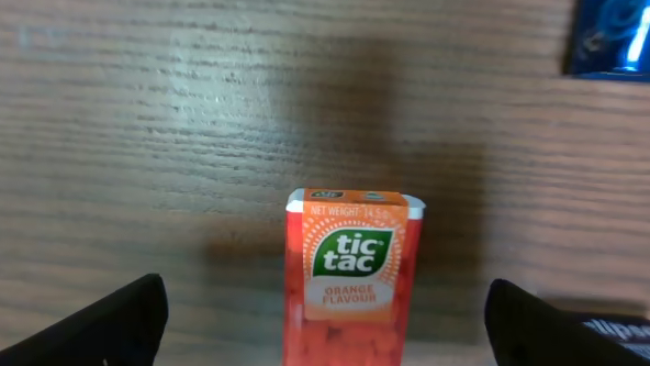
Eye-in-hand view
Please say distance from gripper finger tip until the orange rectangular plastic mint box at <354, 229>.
About 2.2 cm.
